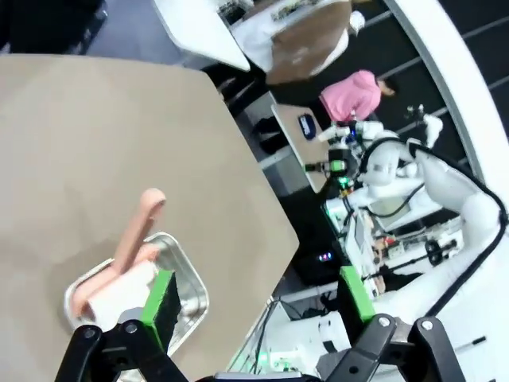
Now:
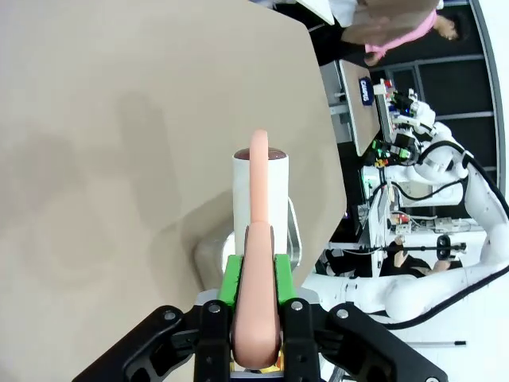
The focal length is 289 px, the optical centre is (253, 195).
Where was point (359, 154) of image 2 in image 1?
[317, 191]
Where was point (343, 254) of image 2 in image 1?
[337, 295]
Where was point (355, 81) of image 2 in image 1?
[293, 120]
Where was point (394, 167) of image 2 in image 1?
[357, 192]
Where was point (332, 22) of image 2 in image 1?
[247, 69]
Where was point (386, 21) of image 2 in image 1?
[305, 50]
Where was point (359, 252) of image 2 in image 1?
hidden
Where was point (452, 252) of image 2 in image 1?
[444, 253]
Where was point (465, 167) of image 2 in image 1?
[415, 156]
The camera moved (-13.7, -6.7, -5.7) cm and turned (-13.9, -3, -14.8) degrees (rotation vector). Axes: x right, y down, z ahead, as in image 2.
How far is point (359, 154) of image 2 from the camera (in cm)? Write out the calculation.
In image 1: (317, 191)
Lens distortion: too large to triangulate
Depth by eye ≈ 166.4 cm
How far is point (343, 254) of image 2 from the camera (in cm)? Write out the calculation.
In image 1: (337, 295)
Lens distortion: too large to triangulate
Depth by eye ≈ 231.1 cm
